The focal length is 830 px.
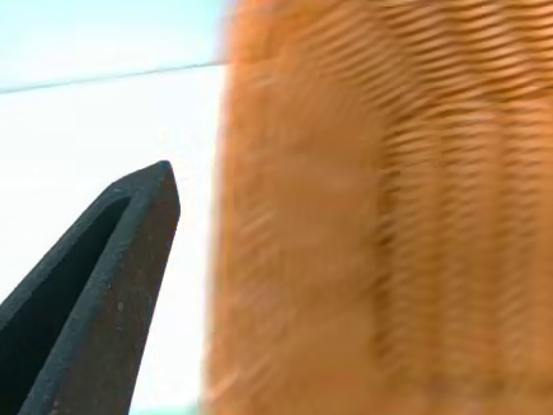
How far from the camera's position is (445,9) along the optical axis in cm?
31.4

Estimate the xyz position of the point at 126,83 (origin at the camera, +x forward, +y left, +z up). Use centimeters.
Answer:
(43.8, 7.4, 6.3)

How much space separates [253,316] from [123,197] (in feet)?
0.57

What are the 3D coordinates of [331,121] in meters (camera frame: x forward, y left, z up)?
(0.331, -0.023, 0.034)

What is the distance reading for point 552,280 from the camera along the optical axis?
31.3 cm

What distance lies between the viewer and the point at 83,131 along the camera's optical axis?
0.44 m

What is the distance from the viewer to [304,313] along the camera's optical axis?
30.2 cm

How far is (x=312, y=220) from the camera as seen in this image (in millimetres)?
313

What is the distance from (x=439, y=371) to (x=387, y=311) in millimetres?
33

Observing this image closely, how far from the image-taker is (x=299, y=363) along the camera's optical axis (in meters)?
0.29

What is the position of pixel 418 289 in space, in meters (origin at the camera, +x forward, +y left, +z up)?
(0.334, -0.059, -0.034)

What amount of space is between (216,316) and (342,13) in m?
0.13

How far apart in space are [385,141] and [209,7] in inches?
3.82

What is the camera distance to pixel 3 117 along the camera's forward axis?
1.517 ft

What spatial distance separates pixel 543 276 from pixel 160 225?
234mm

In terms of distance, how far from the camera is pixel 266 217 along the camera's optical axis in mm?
294

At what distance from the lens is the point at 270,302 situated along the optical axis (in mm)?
289
